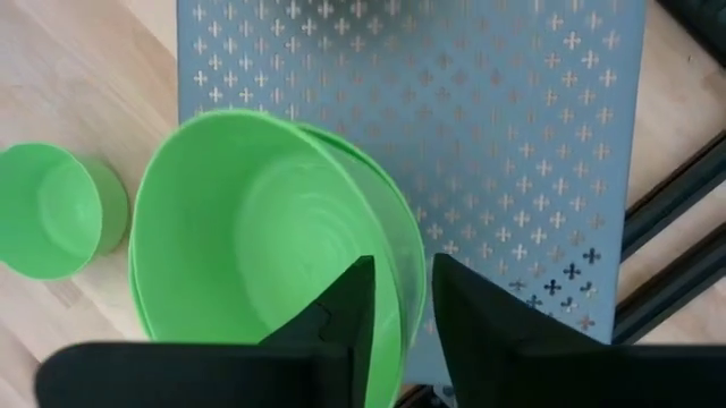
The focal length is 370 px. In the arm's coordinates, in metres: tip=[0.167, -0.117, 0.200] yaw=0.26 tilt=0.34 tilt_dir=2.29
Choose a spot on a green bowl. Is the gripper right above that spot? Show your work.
Green bowl: at (64, 204)
Where the gripper would land: (411, 237)
Error right in the picture ≈ -0.348 m
Error up in the picture ≈ 0.006 m
Picture right, in the arm's axes = (cos(yaw), sin(yaw)) = (cos(0.26), sin(0.26)) = (0.966, 0.257)
Picture up, in the arm's axes = (-sin(yaw), cos(yaw)) = (-0.257, 0.966)
Move = error right · picture right + error up · picture up = -0.348 · (0.966, 0.257) + 0.006 · (-0.257, 0.966) = (-0.338, -0.084) m
Target = tip + move = (0.167, -0.117) + (-0.338, -0.084) = (-0.171, -0.201) m
Length of the move = √((-0.338)² + (-0.084)²) = 0.348 m
Lined up (within 0.02 m)? 0.348 ≥ 0.02, so no
